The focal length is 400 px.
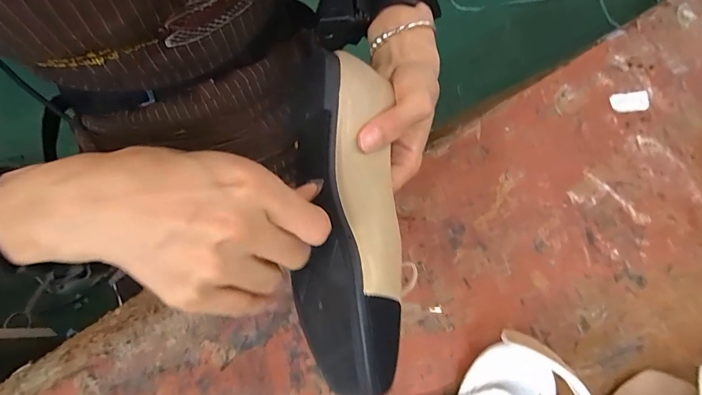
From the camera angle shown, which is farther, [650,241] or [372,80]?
[650,241]

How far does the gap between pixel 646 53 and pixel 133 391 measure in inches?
24.39

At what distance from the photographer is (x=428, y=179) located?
0.402 meters

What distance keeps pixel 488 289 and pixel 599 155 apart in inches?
7.21

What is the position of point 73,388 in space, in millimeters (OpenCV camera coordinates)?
(-245, 168, 338)

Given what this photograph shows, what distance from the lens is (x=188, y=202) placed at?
182 millimetres

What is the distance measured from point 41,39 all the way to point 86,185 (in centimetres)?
12.0

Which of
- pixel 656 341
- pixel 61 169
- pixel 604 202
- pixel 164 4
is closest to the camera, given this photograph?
pixel 61 169

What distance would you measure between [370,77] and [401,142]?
0.166 feet

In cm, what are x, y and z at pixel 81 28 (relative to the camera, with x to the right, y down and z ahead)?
(-16.3, -10.1, 24.4)

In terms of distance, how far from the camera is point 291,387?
1.123ft

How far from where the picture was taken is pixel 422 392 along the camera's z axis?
0.339m

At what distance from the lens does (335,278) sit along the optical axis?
0.222 metres

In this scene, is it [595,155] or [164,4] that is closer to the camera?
[164,4]

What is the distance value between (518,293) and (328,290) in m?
0.223

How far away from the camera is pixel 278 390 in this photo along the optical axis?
1.121 feet

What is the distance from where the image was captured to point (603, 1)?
4.415 feet

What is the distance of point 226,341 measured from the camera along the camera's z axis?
35.4 centimetres

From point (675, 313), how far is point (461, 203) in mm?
217

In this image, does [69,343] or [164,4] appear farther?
[69,343]

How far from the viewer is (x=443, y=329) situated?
1.173ft

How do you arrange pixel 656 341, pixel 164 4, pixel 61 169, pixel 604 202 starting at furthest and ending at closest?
pixel 604 202 → pixel 656 341 → pixel 164 4 → pixel 61 169

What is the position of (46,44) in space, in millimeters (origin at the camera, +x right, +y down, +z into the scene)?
(-188, -94, 250)
